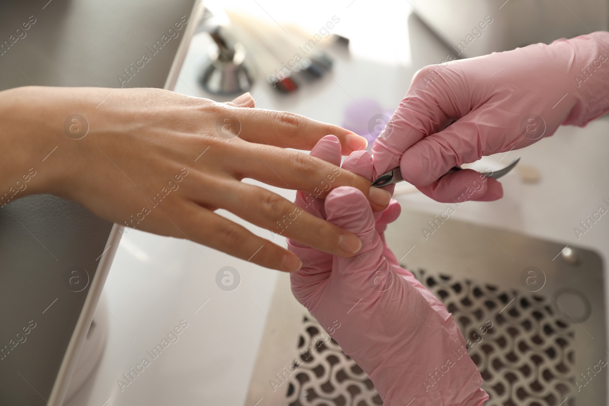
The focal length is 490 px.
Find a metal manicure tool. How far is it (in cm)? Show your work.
Position in the image: (397, 174)
Edge pixels: (372, 183), (519, 160)
Apparent size = sqrt((519 - 372)**2 + (183 - 160)**2) = 149 px
True size ~ 7.5 cm
Depth = focal length * true size / apparent size = 490 * 7.5 / 149 = 24.7 cm
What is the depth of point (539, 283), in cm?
33.3
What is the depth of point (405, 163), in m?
0.243
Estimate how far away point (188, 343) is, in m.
0.314
